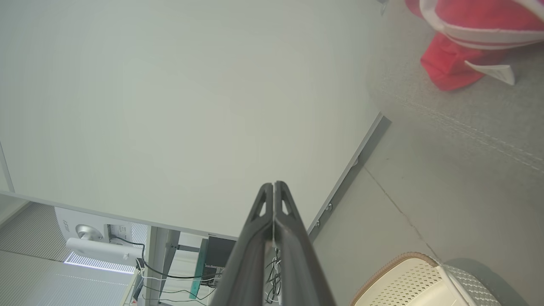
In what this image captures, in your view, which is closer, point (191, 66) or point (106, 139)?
point (191, 66)

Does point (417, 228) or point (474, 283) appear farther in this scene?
point (417, 228)

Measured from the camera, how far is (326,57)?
1.985 ft

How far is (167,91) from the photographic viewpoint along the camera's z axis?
1.988 ft

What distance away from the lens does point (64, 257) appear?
6.733ft

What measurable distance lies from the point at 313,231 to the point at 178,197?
2.181 feet

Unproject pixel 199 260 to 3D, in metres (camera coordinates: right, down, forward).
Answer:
(-0.522, 0.642, 1.487)

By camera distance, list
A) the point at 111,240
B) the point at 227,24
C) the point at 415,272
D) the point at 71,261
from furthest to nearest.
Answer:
the point at 71,261 → the point at 111,240 → the point at 227,24 → the point at 415,272

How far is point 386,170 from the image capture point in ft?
2.339

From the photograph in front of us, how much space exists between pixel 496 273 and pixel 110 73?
39.78 inches

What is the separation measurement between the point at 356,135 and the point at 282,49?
38.1 centimetres

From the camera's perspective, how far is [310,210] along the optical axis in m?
0.904

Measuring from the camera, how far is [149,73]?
1.892 feet

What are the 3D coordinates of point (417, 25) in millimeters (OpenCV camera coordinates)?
(172, -174, 240)

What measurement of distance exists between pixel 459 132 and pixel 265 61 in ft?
1.726

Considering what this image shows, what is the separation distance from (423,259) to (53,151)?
1.055 meters

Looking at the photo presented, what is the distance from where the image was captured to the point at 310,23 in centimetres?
55.8

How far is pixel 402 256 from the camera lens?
1.351ft

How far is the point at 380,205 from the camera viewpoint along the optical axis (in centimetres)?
69.5

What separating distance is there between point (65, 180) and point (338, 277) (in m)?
1.063

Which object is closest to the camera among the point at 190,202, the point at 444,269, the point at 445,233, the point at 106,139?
the point at 444,269

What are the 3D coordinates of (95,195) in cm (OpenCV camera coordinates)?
(-65.7, 9.3, 76.0)

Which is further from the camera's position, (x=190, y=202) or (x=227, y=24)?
(x=190, y=202)
